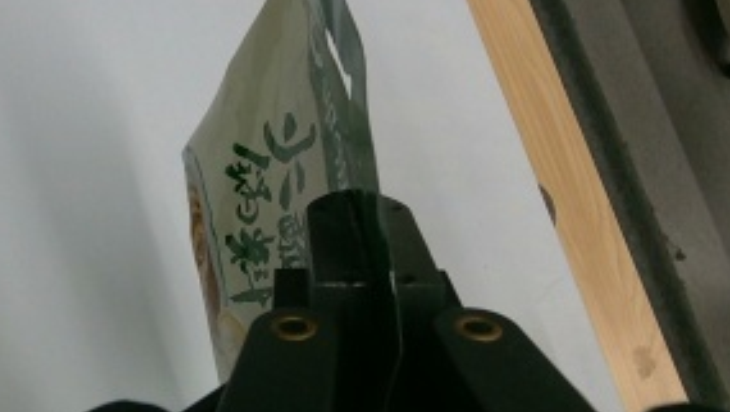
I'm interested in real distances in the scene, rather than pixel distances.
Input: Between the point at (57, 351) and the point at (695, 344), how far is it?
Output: ~149 centimeters.
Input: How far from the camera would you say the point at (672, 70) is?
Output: ~155 centimeters.
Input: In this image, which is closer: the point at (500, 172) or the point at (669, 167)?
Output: The point at (500, 172).
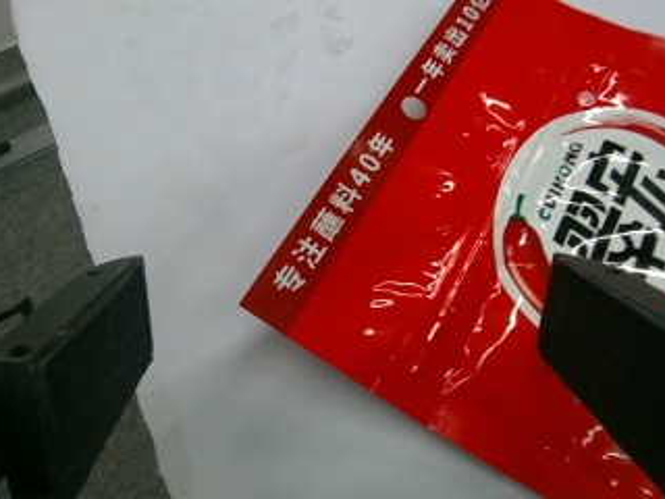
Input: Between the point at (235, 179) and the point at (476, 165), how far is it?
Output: ~8 centimeters.
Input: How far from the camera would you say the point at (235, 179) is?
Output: ~16 centimeters.
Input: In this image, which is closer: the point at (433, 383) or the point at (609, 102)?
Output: The point at (433, 383).
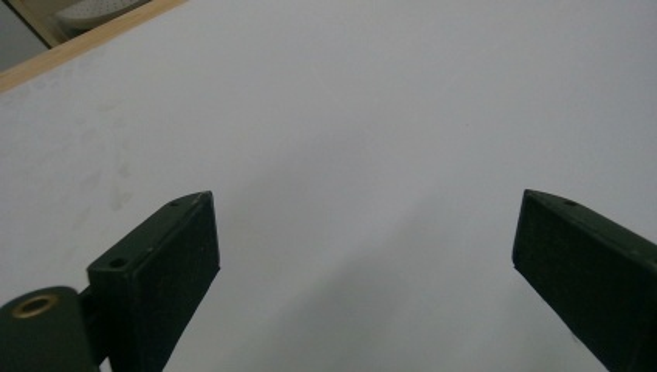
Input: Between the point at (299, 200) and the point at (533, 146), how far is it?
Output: ~12 centimeters.
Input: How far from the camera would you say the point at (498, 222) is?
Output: ~15 centimeters.
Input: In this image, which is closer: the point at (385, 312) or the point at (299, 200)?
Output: The point at (385, 312).
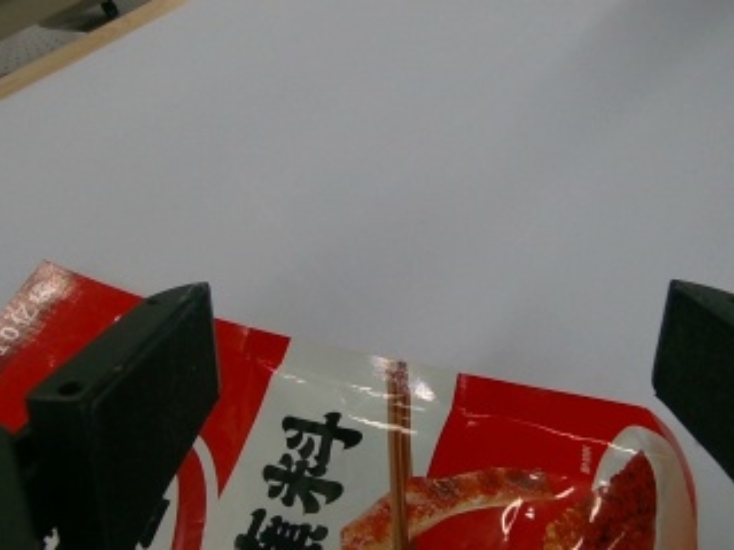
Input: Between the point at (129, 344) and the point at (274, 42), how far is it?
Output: ~27 centimeters.
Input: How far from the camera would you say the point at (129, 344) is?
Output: ~7 centimeters.
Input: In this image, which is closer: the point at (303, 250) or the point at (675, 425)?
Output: The point at (675, 425).
